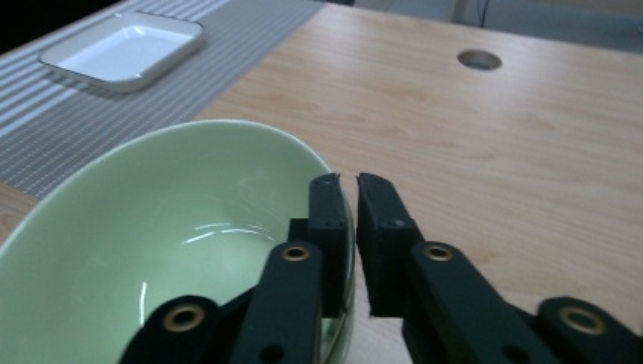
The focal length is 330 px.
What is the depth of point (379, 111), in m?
0.323
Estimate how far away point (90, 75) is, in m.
0.382
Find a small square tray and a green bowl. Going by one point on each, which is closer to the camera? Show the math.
Small square tray: pixel (114, 56), depth ≈ 40.8 cm
Green bowl: pixel (159, 228), depth ≈ 14.6 cm
Depths: 14.6 < 40.8
Closer to the camera: green bowl
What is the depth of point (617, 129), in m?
0.298
